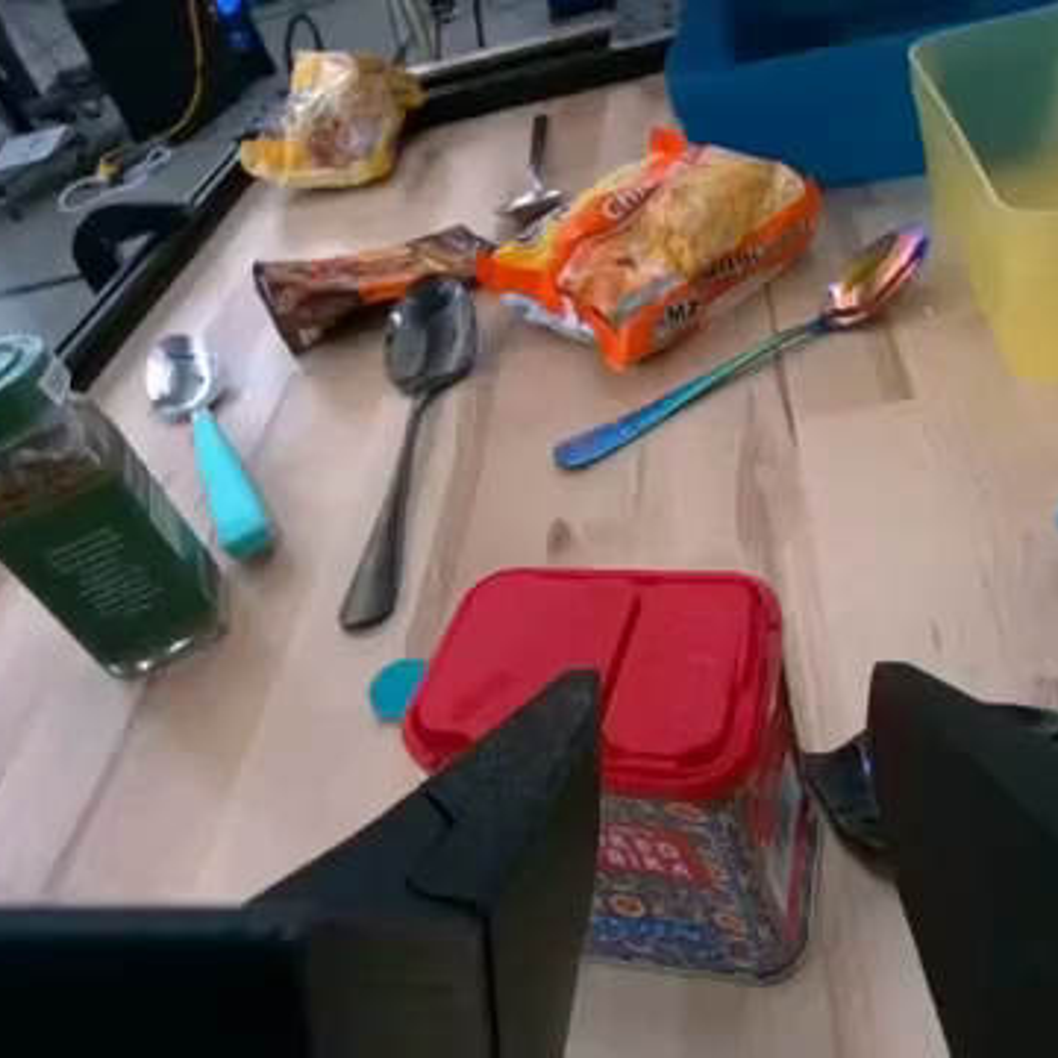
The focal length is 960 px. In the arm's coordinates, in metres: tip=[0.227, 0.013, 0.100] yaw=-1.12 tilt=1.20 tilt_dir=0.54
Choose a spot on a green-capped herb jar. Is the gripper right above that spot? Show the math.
Green-capped herb jar: at (72, 504)
Where the gripper would land: below the image
Gap right in the image ≈ -0.198 m
Gap up in the image ≈ 0.147 m
Image right, in the arm's axes = (cos(yaw), sin(yaw)) = (cos(-1.12), sin(-1.12)) = (0.436, -0.900)
Image up, in the arm's axes = (-sin(yaw), cos(yaw)) = (0.900, 0.436)
Move = gap right × image right + gap up × image up = -0.198 × (0.436, -0.900) + 0.147 × (0.900, 0.436) = (0.046, 0.242) m
New position = tip + move = (0.227, 0.013) + (0.046, 0.242) = (0.273, 0.255) m
Length of the move = √(0.046² + 0.242²) = 0.246 m
Lined up (within 0.02 m)? 0.246 ≥ 0.02, so no
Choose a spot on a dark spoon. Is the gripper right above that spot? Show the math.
Dark spoon: at (430, 336)
Where the gripper would land: below the image
Gap right in the image ≈ -0.134 m
Gap up in the image ≈ 0.306 m
Image right, in the arm's axes = (cos(yaw), sin(yaw)) = (cos(-1.12), sin(-1.12)) = (0.436, -0.900)
Image up, in the arm's axes = (-sin(yaw), cos(yaw)) = (0.900, 0.436)
Move = gap right × image right + gap up × image up = -0.134 × (0.436, -0.900) + 0.306 × (0.900, 0.436) = (0.217, 0.254) m
New position = tip + move = (0.227, 0.013) + (0.217, 0.254) = (0.444, 0.267) m
Length of the move = √(0.217² + 0.254²) = 0.334 m
Lined up (within 0.02 m)? 0.334 ≥ 0.02, so no
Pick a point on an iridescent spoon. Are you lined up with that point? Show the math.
Iridescent spoon: at (877, 277)
Where the gripper would land: below the image
Gap right in the image ≈ 0.058 m
Gap up in the image ≈ 0.278 m
Image right, in the arm's axes = (cos(yaw), sin(yaw)) = (cos(-1.12), sin(-1.12)) = (0.436, -0.900)
Image up, in the arm's axes = (-sin(yaw), cos(yaw)) = (0.900, 0.436)
Move = gap right × image right + gap up × image up = 0.058 × (0.436, -0.900) + 0.278 × (0.900, 0.436) = (0.275, 0.069) m
New position = tip + move = (0.227, 0.013) + (0.275, 0.069) = (0.502, 0.082) m
Length of the move = √(0.275² + 0.069²) = 0.284 m
Lined up (within 0.02 m)? 0.284 ≥ 0.02, so no
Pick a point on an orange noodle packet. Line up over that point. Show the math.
Orange noodle packet: at (656, 239)
Where the gripper would land: below the image
Gap right in the image ≈ -0.026 m
Gap up in the image ≈ 0.300 m
Image right, in the arm's axes = (cos(yaw), sin(yaw)) = (cos(-1.12), sin(-1.12)) = (0.436, -0.900)
Image up, in the arm's axes = (-sin(yaw), cos(yaw)) = (0.900, 0.436)
Move = gap right × image right + gap up × image up = -0.026 × (0.436, -0.900) + 0.300 × (0.900, 0.436) = (0.259, 0.154) m
New position = tip + move = (0.227, 0.013) + (0.259, 0.154) = (0.486, 0.167) m
Length of the move = √(0.259² + 0.154²) = 0.301 m
Already lined up (within 0.02 m)? 0.301 ≥ 0.02, so no
